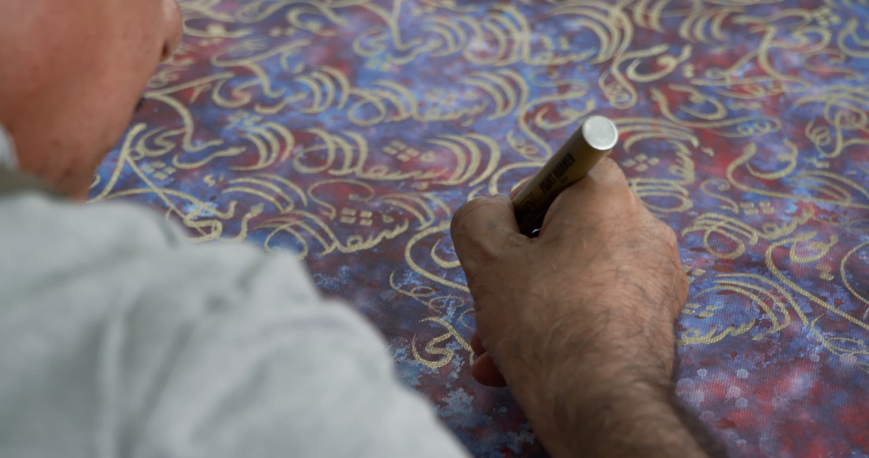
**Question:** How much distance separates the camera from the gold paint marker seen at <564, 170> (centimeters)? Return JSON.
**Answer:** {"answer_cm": 45.6}

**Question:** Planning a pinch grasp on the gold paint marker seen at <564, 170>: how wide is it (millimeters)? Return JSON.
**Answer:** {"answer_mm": 16}

